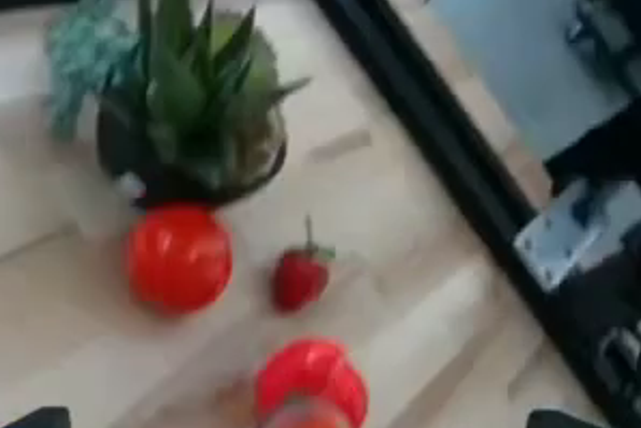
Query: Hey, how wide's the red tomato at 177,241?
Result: 51 mm.
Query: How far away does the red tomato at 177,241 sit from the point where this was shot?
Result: 335 mm.
